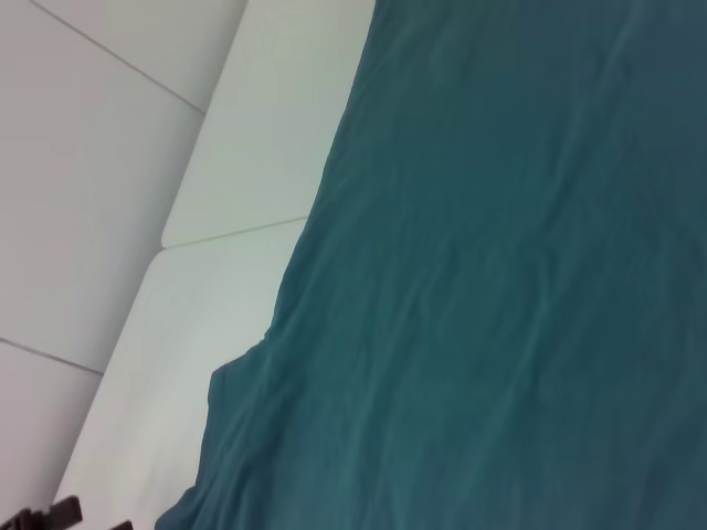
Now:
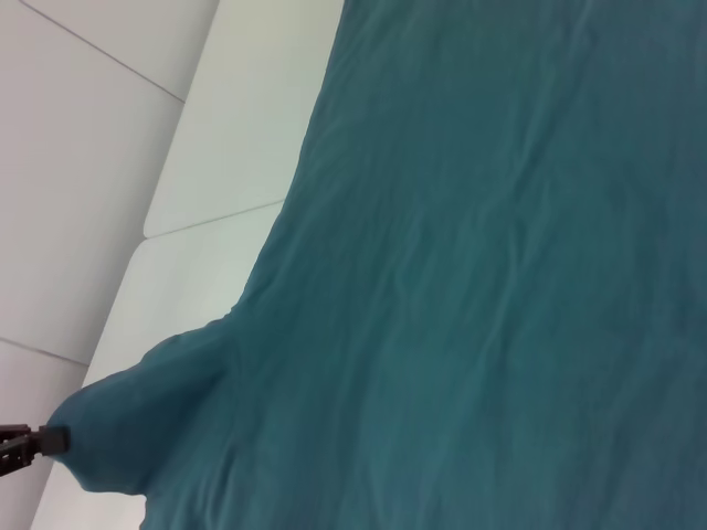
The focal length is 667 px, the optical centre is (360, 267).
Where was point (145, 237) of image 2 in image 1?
[163, 247]
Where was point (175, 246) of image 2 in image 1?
[193, 258]
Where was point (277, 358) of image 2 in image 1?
[298, 378]
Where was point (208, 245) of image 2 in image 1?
[227, 259]
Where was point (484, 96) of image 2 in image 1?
[514, 124]
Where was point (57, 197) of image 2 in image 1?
[78, 205]
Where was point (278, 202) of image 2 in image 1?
[302, 219]
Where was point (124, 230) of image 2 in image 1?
[142, 239]
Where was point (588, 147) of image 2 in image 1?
[621, 182]
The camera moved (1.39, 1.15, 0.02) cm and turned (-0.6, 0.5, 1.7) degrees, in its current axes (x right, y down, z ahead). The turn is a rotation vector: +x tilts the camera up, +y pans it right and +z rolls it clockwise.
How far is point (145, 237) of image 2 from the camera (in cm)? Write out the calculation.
Same point in image 1: (163, 247)
Lens distortion: small
With the camera's turn undone = (163, 247) rotated by (0.6, -0.5, -1.7) degrees = (156, 246)
Disparity in x = 156 − 145 = 11 px
Pixels from centre = 156 − 360 = -204 px
Depth = (focal length × move right − pixels from centre × move ahead) / disparity = (667 × 1.39 − (-204) × 0.02) / 11 = (927.13 − (-4.08)) / 11 = 931.21 / 11 = 84.7 cm
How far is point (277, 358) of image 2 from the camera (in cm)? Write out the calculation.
Same point in image 1: (298, 378)
Lens distortion: small
With the camera's turn undone = (298, 378) rotated by (0.6, -0.5, -1.7) degrees = (295, 373)
Disparity in x = 295 − 277 = 18 px
Pixels from centre = 295 − 360 = -65 px
Depth = (focal length × move right − pixels from centre × move ahead) / disparity = (667 × 1.39 − (-65) × 0.02) / 18 = (927.13 − (-1.3)) / 18 = 928.43 / 18 = 51.6 cm
